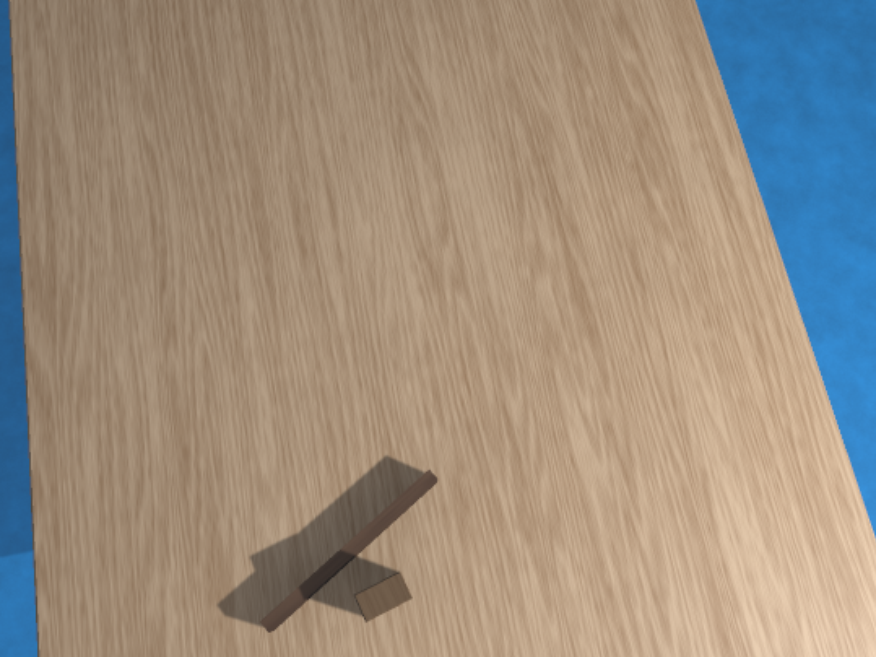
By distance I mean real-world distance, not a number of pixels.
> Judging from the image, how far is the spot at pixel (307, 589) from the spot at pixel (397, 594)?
Around 0.060 metres
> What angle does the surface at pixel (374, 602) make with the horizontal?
Around 0°
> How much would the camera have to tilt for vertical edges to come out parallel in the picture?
Around 73°
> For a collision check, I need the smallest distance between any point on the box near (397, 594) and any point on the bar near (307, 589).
Around 0.017 metres
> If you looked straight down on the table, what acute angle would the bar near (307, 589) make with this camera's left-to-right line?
Around 42°
